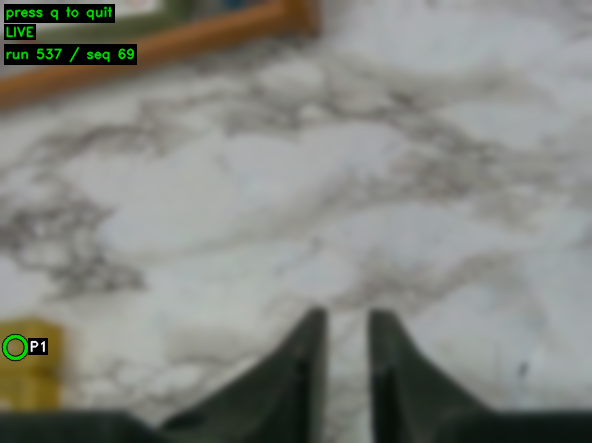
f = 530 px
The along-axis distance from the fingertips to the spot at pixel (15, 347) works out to 2.5 in.
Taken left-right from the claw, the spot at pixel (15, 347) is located 7.3 in to the left.
